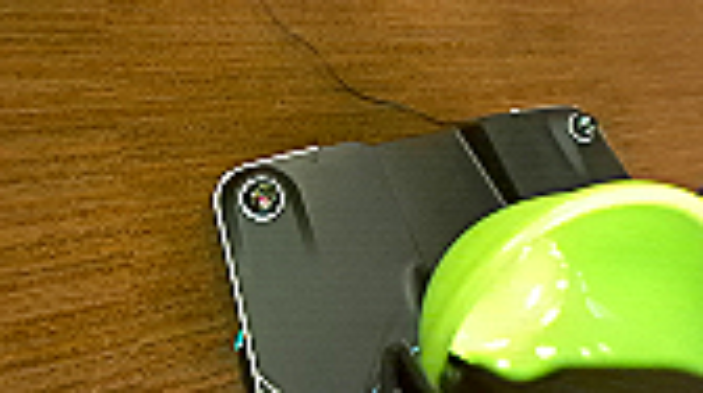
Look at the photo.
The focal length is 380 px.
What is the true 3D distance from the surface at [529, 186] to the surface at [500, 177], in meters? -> 0.04 m
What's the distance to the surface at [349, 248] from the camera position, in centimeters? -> 48 cm
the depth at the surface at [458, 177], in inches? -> 24 in
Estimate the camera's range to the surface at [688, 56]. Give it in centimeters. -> 104 cm
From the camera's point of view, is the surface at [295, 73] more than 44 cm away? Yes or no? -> yes
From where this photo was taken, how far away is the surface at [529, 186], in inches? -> 23 in
